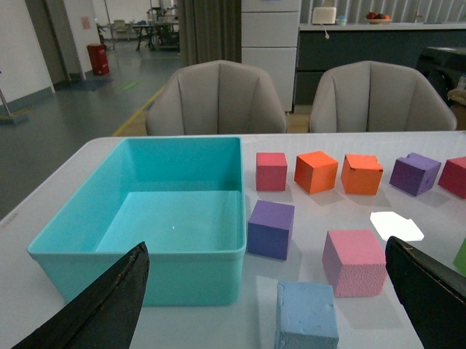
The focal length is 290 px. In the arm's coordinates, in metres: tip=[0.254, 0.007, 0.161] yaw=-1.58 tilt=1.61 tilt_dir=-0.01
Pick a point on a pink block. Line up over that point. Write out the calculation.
Pink block: at (354, 262)
Where the gripper would land: below the picture
Gap right in the picture ~ 0.141 m
Gap up in the picture ~ 0.175 m
Picture right, in the arm's axes = (cos(yaw), sin(yaw)) = (cos(-1.58), sin(-1.58)) = (-0.009, -1.000)
Picture up, in the arm's axes = (-sin(yaw), cos(yaw)) = (1.000, -0.009)
Move = gap right * picture right + gap up * picture up = 0.141 * (-0.009, -1.000) + 0.175 * (1.000, -0.009) = (0.174, -0.143) m
Goal = tip + move = (0.254, 0.007) + (0.174, -0.143) = (0.428, -0.136) m
Distance to move = sqrt(0.174**2 + (-0.143)**2) = 0.225 m
Already lined up (within 0.02 m)? 0.225 >= 0.02, so no
